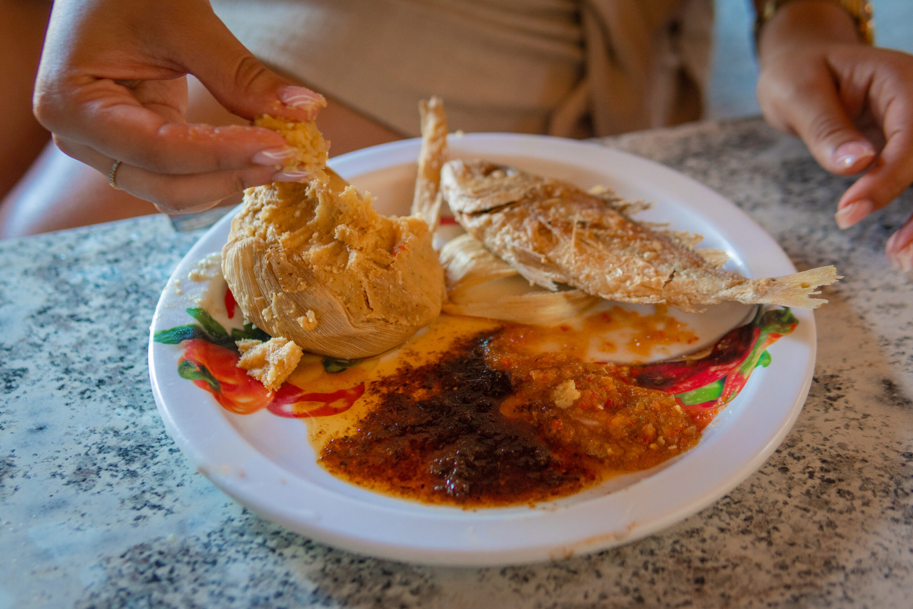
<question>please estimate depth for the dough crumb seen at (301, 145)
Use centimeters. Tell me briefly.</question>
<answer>About 26.7 cm from the camera.</answer>
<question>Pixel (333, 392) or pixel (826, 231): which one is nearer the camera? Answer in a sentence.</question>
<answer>Pixel (333, 392) is closer.</answer>
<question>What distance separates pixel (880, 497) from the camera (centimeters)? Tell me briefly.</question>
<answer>Depth: 26.2 cm.</answer>
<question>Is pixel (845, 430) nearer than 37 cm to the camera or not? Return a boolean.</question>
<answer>true</answer>
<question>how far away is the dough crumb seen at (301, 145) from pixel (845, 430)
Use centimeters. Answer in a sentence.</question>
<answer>My estimate is 23.7 cm.</answer>
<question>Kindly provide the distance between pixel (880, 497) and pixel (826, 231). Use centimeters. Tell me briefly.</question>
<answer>About 17.9 cm, straight-line.</answer>
